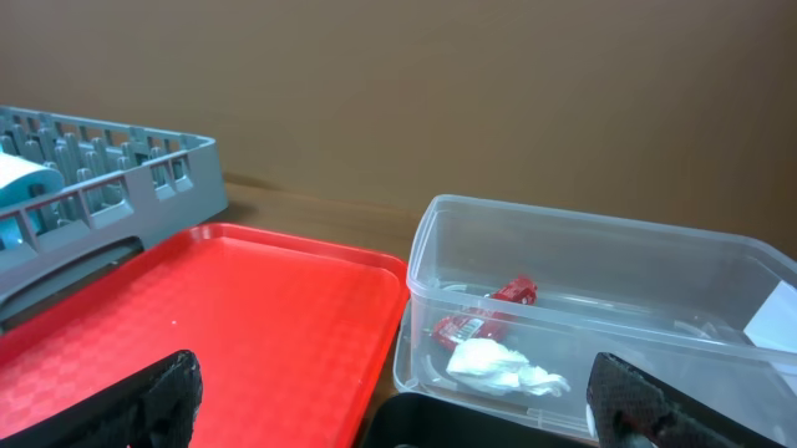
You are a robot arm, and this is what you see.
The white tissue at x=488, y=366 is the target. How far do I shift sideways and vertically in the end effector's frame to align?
right by 6.8 centimetres, down by 14.8 centimetres

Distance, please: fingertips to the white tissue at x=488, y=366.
22.4 centimetres

